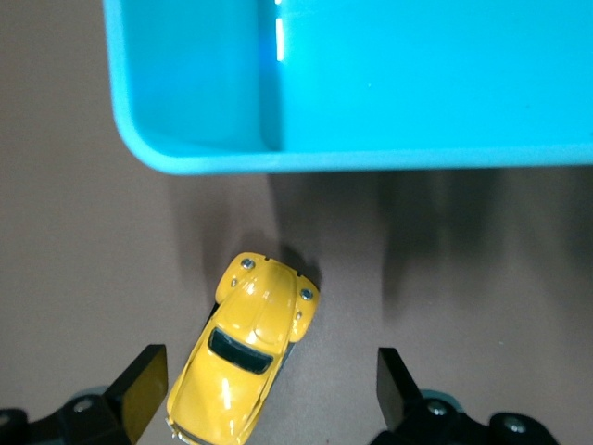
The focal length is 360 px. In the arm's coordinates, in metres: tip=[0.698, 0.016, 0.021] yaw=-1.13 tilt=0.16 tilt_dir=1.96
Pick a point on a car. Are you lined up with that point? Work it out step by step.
Car: pixel (246, 360)
Going straight down, the gripper lands at: (275, 354)
Gap right in the image ≈ -0.012 m
Gap up in the image ≈ -0.001 m
Image right, in the arm's axes = (cos(yaw), sin(yaw)) = (cos(-1.13), sin(-1.13)) = (0.427, -0.904)
Image up, in the arm's axes = (-sin(yaw), cos(yaw)) = (0.904, 0.427)
Move = gap right × image right + gap up × image up = -0.012 × (0.427, -0.904) + (-0.001) × (0.904, 0.427) = (-0.006, 0.010) m
New position = tip + move = (0.698, 0.016) + (-0.006, 0.010) = (0.692, 0.026) m
Distance to move = √((-0.006)² + 0.010²) = 0.012 m
Lined up (within 0.02 m)? 0.012 < 0.02, so yes
